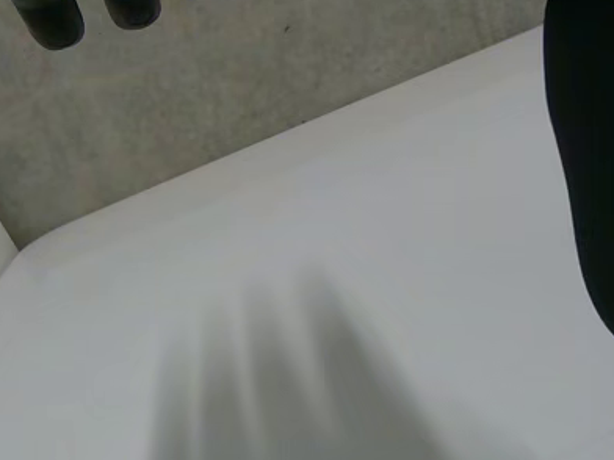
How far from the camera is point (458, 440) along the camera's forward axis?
0.651 ft

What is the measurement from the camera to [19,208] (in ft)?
2.168

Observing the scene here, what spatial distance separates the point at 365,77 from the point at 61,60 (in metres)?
0.315

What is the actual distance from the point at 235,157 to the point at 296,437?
459 millimetres

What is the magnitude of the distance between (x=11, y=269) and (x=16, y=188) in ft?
0.342

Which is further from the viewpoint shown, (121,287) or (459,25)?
(459,25)

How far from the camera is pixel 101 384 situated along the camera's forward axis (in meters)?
0.318

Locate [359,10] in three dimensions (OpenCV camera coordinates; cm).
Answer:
(5.6, -23.4, 64.6)

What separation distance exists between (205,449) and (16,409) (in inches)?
5.78

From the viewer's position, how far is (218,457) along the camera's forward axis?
0.233 metres

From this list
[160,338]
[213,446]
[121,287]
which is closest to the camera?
[213,446]

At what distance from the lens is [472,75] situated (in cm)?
60.1

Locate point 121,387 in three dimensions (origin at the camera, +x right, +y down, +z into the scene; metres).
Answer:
(-0.092, 0.078, 0.307)

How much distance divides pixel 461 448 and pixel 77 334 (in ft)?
0.897

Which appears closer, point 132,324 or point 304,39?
point 132,324

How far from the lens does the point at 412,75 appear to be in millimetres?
678

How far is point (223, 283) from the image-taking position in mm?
376

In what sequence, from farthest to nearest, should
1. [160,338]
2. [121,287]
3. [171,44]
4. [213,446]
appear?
[171,44]
[121,287]
[160,338]
[213,446]

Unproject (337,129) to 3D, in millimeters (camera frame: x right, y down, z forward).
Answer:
(30, -101, 611)

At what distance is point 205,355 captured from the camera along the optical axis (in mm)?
305

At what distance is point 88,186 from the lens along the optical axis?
66.4 centimetres

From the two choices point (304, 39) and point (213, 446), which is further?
point (304, 39)

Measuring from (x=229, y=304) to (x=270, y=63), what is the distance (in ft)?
1.225
